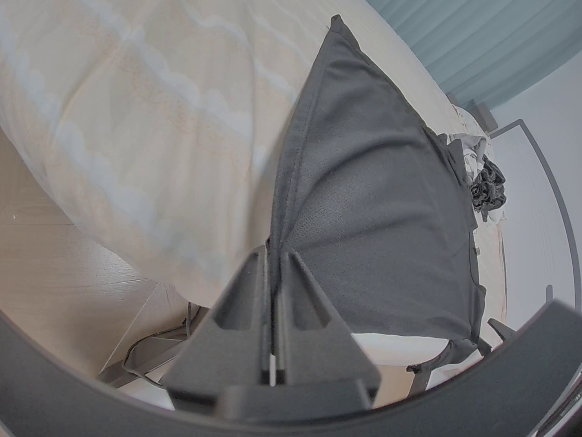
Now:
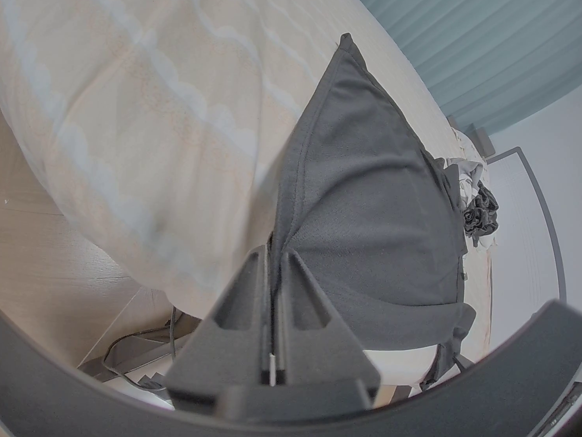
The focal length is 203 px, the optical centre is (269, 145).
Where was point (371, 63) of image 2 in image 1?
[364, 43]
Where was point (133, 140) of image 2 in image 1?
[129, 131]
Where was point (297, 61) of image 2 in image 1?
[288, 45]
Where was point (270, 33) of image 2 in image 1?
[258, 20]
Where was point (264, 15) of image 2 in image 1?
[250, 3]
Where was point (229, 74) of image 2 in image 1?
[219, 61]
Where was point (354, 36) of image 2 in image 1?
[345, 17]
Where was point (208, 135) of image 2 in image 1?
[202, 121]
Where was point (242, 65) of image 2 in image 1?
[232, 52]
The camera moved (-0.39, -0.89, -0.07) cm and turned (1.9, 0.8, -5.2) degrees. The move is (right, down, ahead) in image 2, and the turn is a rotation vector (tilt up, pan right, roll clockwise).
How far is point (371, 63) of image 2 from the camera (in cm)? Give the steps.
In image 1: (364, 43)
Lens distortion: too large to triangulate
Estimated depth ≈ 43.3 cm
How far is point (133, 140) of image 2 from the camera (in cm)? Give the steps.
In image 1: (129, 131)
Lens distortion: too large to triangulate
Estimated depth ≈ 9.9 cm
